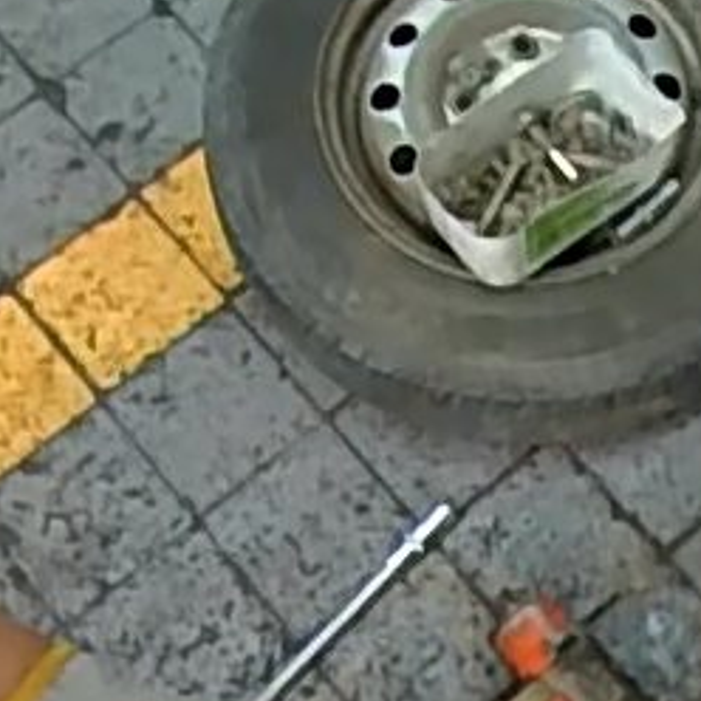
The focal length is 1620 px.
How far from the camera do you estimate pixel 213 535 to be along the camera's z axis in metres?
1.549

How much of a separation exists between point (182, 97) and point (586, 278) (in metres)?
0.510

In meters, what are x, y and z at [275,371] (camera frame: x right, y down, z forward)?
(-0.072, 0.021, 1.592)

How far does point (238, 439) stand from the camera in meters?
1.585

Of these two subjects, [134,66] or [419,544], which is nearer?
[419,544]

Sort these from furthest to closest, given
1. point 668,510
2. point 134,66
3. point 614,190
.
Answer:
point 134,66 > point 668,510 > point 614,190

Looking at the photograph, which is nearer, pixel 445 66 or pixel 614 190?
pixel 614 190

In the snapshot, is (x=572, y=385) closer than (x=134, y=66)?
Yes

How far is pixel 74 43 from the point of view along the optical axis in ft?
5.825

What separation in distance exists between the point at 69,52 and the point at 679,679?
3.041 ft

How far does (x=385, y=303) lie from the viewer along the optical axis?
1.402 m

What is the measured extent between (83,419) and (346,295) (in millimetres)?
338

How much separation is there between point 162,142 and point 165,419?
29.1 cm

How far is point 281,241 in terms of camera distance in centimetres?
144.8

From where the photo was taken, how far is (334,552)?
1.544 m

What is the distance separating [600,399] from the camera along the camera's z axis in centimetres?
142.4

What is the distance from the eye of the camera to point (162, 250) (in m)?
1.638

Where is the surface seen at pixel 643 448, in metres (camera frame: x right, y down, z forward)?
(0.278, 0.093, 1.521)

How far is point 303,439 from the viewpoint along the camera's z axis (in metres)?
1.576

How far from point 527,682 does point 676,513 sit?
23.0 centimetres

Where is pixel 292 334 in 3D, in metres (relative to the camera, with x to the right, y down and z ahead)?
(-0.054, -0.015, 1.549)

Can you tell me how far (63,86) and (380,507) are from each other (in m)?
0.565

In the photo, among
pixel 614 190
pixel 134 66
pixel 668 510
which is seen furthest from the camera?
pixel 134 66
